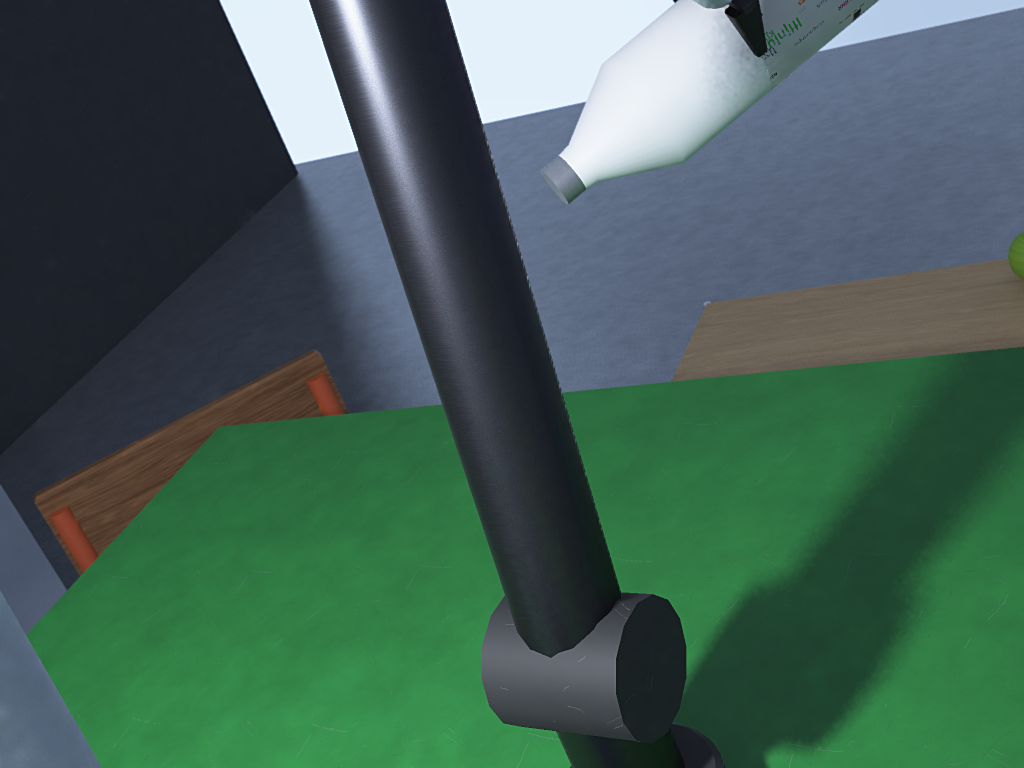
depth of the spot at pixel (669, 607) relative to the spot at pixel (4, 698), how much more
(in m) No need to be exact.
Along the optical axis, the spot at pixel (669, 607) lies beyond the spot at pixel (4, 698) by 0.38m.
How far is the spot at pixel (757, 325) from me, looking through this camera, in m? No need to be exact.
The spot at pixel (757, 325) appears at a camera distance of 1.98m.
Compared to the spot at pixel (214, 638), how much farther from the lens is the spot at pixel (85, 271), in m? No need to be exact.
Behind the spot at pixel (214, 638), at a greater camera distance, sits the spot at pixel (85, 271), by 3.60m.
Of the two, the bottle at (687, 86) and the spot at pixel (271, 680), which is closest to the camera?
Between the bottle at (687, 86) and the spot at pixel (271, 680), the one more in the foreground is the bottle at (687, 86).
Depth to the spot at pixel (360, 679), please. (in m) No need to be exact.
From the viewpoint of this photo, the spot at pixel (360, 679) is 1.06m away.
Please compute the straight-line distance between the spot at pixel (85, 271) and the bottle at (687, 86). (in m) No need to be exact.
The distance separating the spot at pixel (85, 271) and the bottle at (687, 86) is roughly 4.18m.
